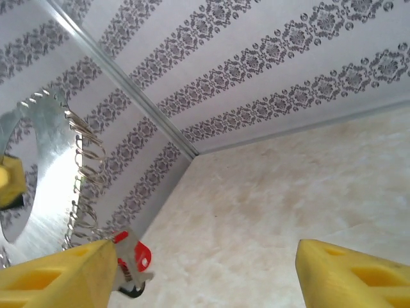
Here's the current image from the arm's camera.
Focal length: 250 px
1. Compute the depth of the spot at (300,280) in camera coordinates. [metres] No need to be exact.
Approx. 0.09 metres.
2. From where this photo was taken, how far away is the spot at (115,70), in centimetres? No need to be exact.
Approx. 86 centimetres.
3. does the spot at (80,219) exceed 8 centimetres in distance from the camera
Yep.
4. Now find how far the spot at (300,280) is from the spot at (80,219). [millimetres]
Approx. 160 millimetres.
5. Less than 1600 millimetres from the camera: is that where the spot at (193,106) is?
Yep.
